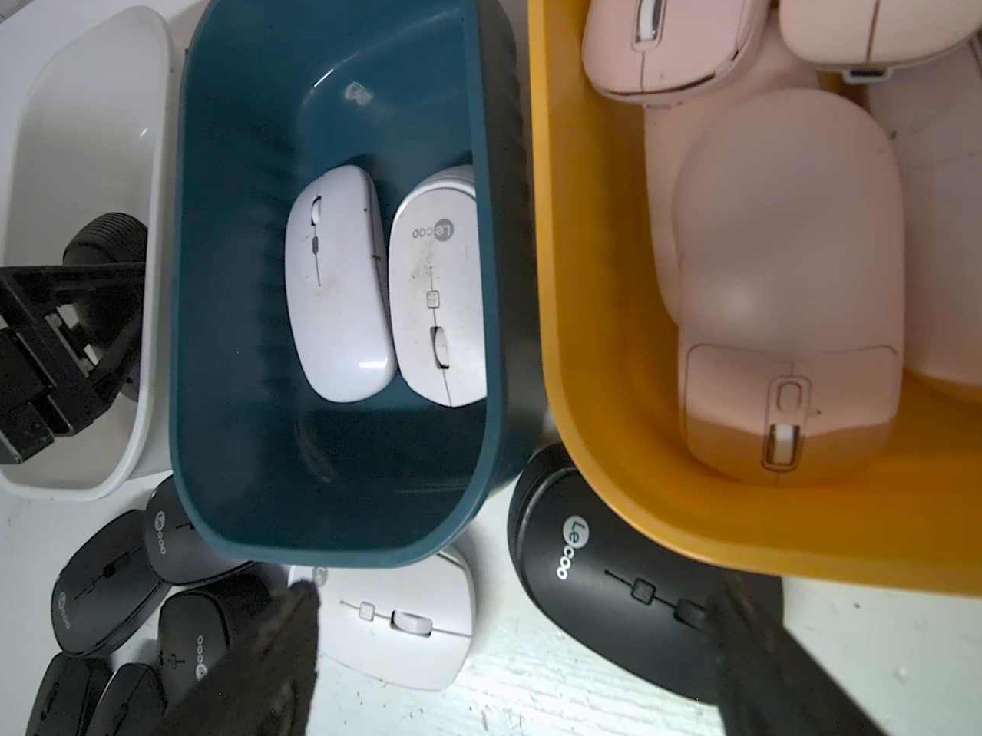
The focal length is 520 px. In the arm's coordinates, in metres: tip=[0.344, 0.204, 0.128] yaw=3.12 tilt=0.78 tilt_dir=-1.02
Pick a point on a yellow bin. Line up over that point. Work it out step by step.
Yellow bin: pixel (901, 535)
Going straight down, the gripper lands at: (641, 520)
Offset right in the picture ≈ 0.068 m
Offset up in the picture ≈ 0.006 m (measured parallel to the ground, though from here the point appears below the landing spot)
Picture right, in the arm's axes = (cos(yaw), sin(yaw)) = (cos(3.12), sin(3.12)) = (-1.000, 0.022)
Picture up, in the arm's axes = (-sin(yaw), cos(yaw)) = (-0.022, -1.000)
Move = offset right × picture right + offset up × picture up = 0.068 × (-1.000, 0.022) + 0.006 × (-0.022, -1.000) = (-0.068, -0.005) m
Goal = tip + move = (0.344, 0.204) + (-0.068, -0.005) = (0.276, 0.199) m
Length of the move = √((-0.068)² + (-0.005)²) = 0.068 m
Lined up already (within 0.02 m)? 0.068 ≥ 0.02, so no
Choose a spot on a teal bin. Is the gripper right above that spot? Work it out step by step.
Teal bin: pixel (341, 519)
Going straight down, the gripper lands at: (641, 520)
Offset right in the picture ≈ -0.120 m
Offset up in the picture ≈ -0.009 m
Picture right, in the arm's axes = (cos(yaw), sin(yaw)) = (cos(3.12), sin(3.12)) = (-1.000, 0.022)
Picture up, in the arm's axes = (-sin(yaw), cos(yaw)) = (-0.022, -1.000)
Move = offset right × picture right + offset up × picture up = -0.120 × (-1.000, 0.022) + (-0.009) × (-0.022, -1.000) = (0.120, 0.006) m
Goal = tip + move = (0.344, 0.204) + (0.120, 0.006) = (0.464, 0.210) m
Length of the move = √(0.120² + 0.006²) = 0.120 m
Lined up (within 0.02 m)? 0.120 ≥ 0.02, so no
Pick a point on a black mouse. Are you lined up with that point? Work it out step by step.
Black mouse: pixel (613, 585)
Going straight down, the gripper lands at: (641, 520)
Offset right in the picture ≈ -0.010 m
Offset up in the picture ≈ -0.020 m
Picture right, in the arm's axes = (cos(yaw), sin(yaw)) = (cos(3.12), sin(3.12)) = (-1.000, 0.022)
Picture up, in the arm's axes = (-sin(yaw), cos(yaw)) = (-0.022, -1.000)
Move = offset right × picture right + offset up × picture up = -0.010 × (-1.000, 0.022) + (-0.020) × (-0.022, -1.000) = (0.010, 0.020) m
Goal = tip + move = (0.344, 0.204) + (0.010, 0.020) = (0.354, 0.224) m
Length of the move = √(0.010² + 0.020²) = 0.022 m
Lined up (within 0.02 m)? 0.022 ≥ 0.02, so no
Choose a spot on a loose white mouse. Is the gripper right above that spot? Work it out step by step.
Loose white mouse: pixel (398, 615)
Going straight down, the gripper lands at: (641, 520)
Offset right in the picture ≈ -0.101 m
Offset up in the picture ≈ -0.045 m
Picture right, in the arm's axes = (cos(yaw), sin(yaw)) = (cos(3.12), sin(3.12)) = (-1.000, 0.022)
Picture up, in the arm's axes = (-sin(yaw), cos(yaw)) = (-0.022, -1.000)
Move = offset right × picture right + offset up × picture up = -0.101 × (-1.000, 0.022) + (-0.045) × (-0.022, -1.000) = (0.102, 0.043) m
Goal = tip + move = (0.344, 0.204) + (0.102, 0.043) = (0.446, 0.247) m
Length of the move = √(0.102² + 0.043²) = 0.111 m
Lined up (within 0.02 m)? 0.111 ≥ 0.02, so no
